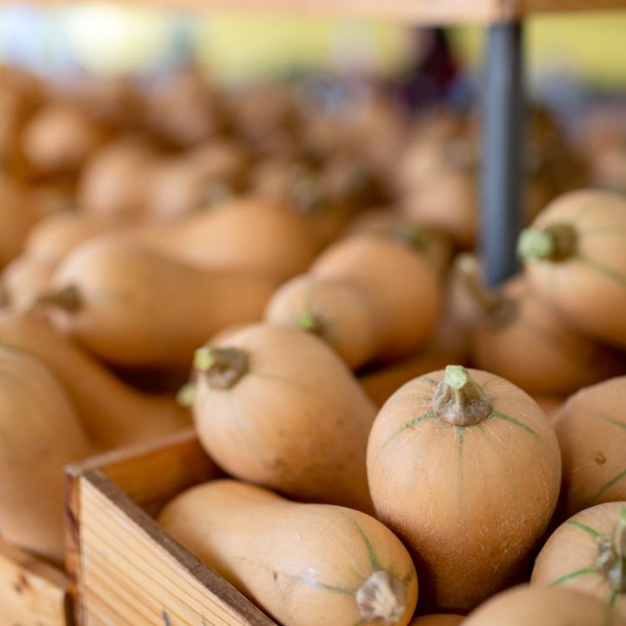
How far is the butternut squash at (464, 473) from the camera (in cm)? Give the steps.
Opposite edges: (456, 364), (456, 612)
Real span ≈ 15.5 cm
Apparent span = 612 − 364 = 248 px
Focal length ≈ 980 px
Distance from the camera = focal length × real span ÷ apparent span = 980 × 15.5 ÷ 248 = 61.2 cm
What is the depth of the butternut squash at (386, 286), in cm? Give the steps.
Opposite edges: (343, 237), (427, 342)
Real span ≈ 14.0 cm
Apparent span = √((427 − 343)² + (342 − 237)²) = 134 px
Distance from the camera = focal length × real span ÷ apparent span = 980 × 14.0 ÷ 134 = 102.4 cm
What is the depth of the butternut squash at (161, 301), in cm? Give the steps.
Opposite edges: (63, 260), (256, 321)
Real span ≈ 21.1 cm
Apparent span = √((256 − 63)² + (321 − 260)²) = 202 px
Distance from the camera = focal length × real span ÷ apparent span = 980 × 21.1 ÷ 202 = 102.4 cm
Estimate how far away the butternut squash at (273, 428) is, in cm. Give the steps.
Opposite edges: (288, 325), (288, 497)
Real span ≈ 13.5 cm
Apparent span = 497 − 325 = 172 px
Distance from the camera = focal length × real span ÷ apparent span = 980 × 13.5 ÷ 172 = 76.9 cm
